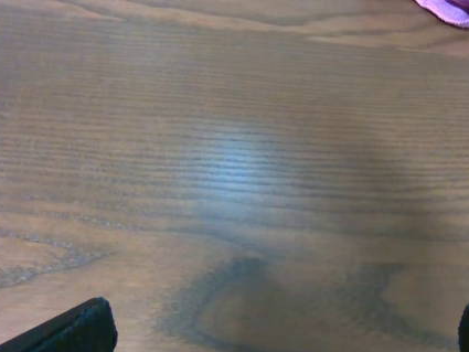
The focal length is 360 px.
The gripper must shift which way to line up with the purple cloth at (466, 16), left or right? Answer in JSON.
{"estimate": "right"}
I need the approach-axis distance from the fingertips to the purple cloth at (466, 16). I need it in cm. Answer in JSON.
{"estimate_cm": 26.5}
